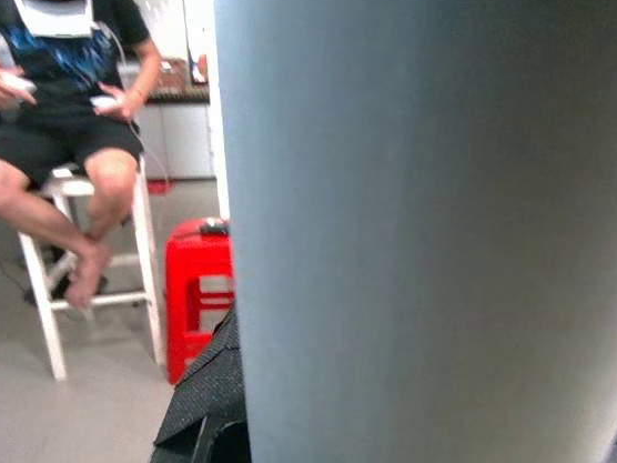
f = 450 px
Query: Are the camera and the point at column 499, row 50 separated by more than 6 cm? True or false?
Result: False
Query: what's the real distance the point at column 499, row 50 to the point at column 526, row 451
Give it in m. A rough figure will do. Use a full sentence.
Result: From the point at column 499, row 50 to the point at column 526, row 451 it is 0.05 m.
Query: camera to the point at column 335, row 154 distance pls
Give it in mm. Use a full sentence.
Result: The range from the camera to the point at column 335, row 154 is 40 mm.
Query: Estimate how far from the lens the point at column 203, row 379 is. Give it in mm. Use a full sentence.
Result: The point at column 203, row 379 sits 69 mm from the camera.
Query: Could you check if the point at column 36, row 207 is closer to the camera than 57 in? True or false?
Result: True
